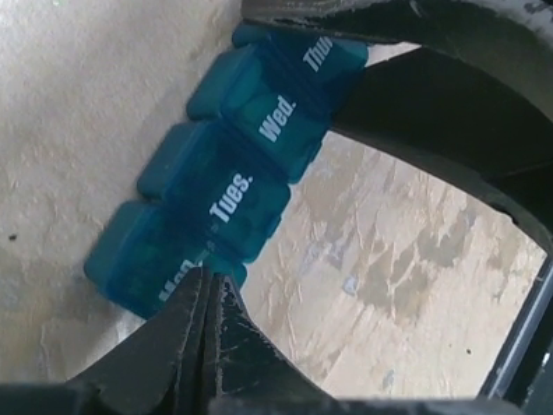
> How far away does pixel (260, 60) sit from the point where this was shot? Reply in plain English.
About 15.9 centimeters from the camera.
> Is pixel (542, 405) more in the foreground than pixel (3, 130)? Reply YES or NO.
NO
> How far off is the organiser near (232, 187) from whoever took this picture? Reply in plain English.
Close to 15.8 centimeters.
> Distance between pixel (260, 60) and pixel (3, 130) please
Reply in plain English.
Best guess: 7.4 centimeters.
> Report the depth value at pixel (326, 204). Reply in plain English.
That's 21.4 centimeters.
> Find the depth of pixel (247, 291). Reply in plain English.
Looks like 19.4 centimeters.
> What's the z-distance of pixel (112, 53) from the camera? Reply in plain English.
Approximately 15.4 centimeters.
